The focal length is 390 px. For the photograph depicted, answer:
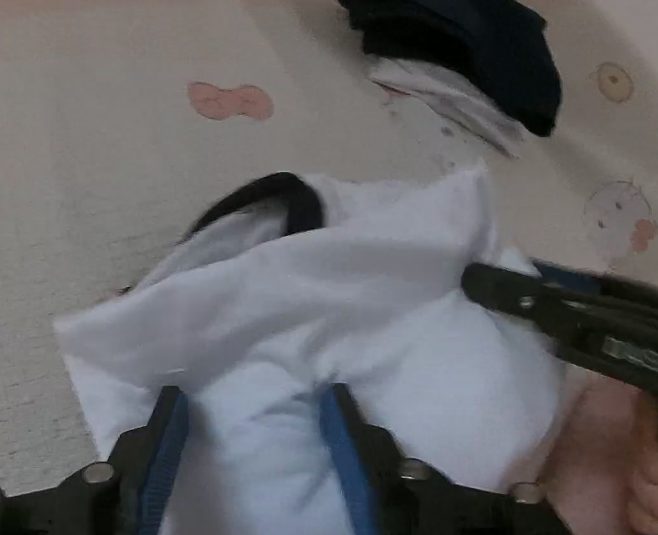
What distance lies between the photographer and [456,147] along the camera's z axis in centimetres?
34.2

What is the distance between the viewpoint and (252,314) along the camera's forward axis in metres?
0.117

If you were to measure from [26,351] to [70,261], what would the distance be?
0.042m

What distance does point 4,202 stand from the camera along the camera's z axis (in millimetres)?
127

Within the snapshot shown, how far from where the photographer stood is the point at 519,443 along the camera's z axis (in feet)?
0.432

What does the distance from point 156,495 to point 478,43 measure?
1.277 ft

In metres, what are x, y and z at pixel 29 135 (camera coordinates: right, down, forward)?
(-0.144, -0.071, 0.147)

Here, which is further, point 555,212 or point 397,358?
point 555,212

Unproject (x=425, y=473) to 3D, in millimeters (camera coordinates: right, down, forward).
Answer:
(23, 44, 77)

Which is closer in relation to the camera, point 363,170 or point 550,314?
point 550,314

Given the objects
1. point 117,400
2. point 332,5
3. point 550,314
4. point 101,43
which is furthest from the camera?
point 332,5

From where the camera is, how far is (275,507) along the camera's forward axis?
106mm

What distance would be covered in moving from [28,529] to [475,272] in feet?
0.530

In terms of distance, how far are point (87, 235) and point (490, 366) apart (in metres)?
0.171

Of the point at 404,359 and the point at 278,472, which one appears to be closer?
the point at 278,472

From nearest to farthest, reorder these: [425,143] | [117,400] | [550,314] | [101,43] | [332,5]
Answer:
[117,400], [550,314], [101,43], [425,143], [332,5]

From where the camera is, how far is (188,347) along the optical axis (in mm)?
111

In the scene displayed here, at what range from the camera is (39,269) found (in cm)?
12.6

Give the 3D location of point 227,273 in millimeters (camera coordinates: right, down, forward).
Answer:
(-30, 2, 114)

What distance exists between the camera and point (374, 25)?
0.306m

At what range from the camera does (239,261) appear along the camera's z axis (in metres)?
0.116

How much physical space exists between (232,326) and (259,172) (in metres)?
0.114

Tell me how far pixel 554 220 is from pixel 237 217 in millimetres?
399
